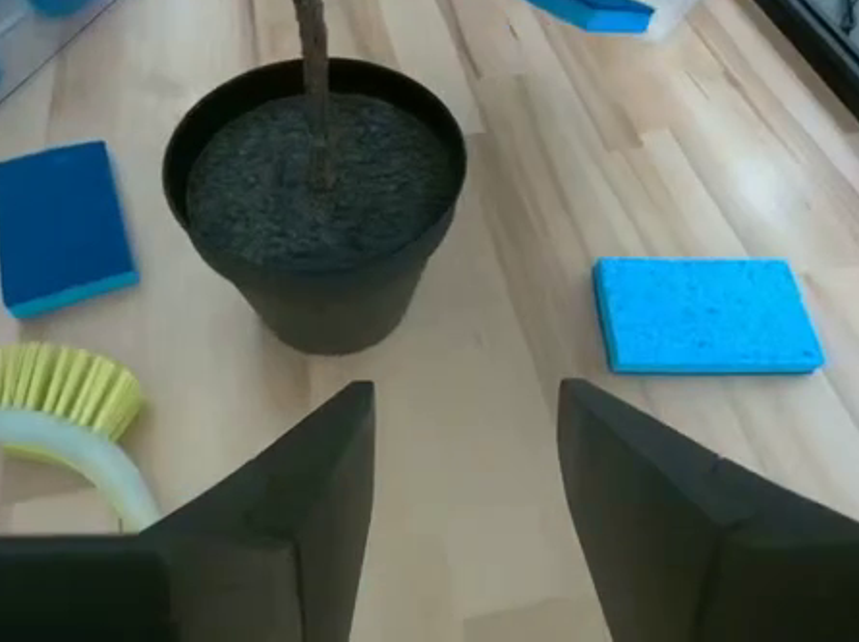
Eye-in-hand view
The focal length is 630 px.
Measured end to end, the blue rectangular sponge seen at (x=701, y=315) is approximately 10.5 cm.
Of the yellow-green brush seen at (x=62, y=409) and the blue rectangular sponge seen at (x=701, y=315), nearest the camera position is the yellow-green brush.
